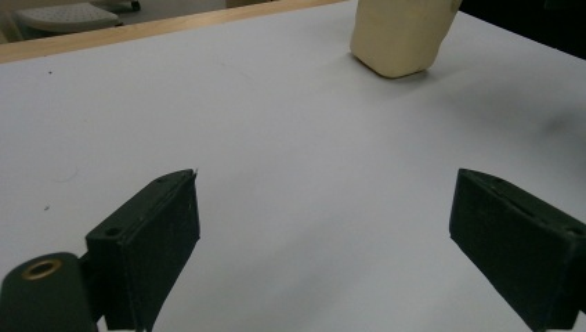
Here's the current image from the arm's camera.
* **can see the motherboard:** NO
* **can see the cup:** YES
